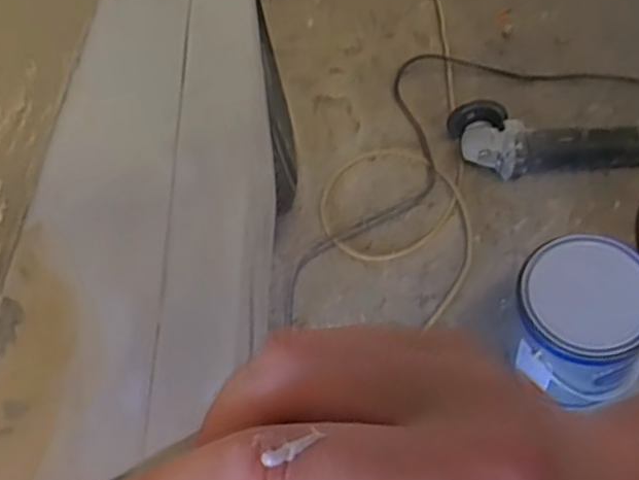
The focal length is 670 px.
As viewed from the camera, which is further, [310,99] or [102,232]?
[310,99]

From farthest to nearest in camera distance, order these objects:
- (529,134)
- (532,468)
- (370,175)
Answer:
(370,175)
(529,134)
(532,468)

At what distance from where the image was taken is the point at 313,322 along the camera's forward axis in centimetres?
91.7

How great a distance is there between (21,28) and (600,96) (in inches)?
40.58

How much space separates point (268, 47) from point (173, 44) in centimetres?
77.9

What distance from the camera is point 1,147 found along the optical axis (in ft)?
0.647

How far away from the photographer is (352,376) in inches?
5.58

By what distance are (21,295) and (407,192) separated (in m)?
0.845

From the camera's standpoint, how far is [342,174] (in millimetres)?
1054

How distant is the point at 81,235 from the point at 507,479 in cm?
17.4

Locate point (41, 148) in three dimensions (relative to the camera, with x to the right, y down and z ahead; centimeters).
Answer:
(-8.5, -2.8, 21.9)

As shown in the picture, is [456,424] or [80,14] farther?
[80,14]

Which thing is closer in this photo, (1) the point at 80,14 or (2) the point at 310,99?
(1) the point at 80,14

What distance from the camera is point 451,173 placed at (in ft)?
3.323

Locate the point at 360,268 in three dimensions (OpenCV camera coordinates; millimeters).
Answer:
(60, 41, 956)

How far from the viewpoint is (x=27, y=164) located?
0.210 meters

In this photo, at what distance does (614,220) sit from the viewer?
911mm

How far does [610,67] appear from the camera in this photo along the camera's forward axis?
116.2cm

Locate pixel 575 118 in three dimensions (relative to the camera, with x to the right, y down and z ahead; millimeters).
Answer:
(427, -202, 1084)

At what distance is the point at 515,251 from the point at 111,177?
29.24 inches

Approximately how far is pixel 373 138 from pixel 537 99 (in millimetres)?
270

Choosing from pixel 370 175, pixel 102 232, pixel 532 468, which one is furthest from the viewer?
pixel 370 175

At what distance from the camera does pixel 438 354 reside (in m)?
0.150
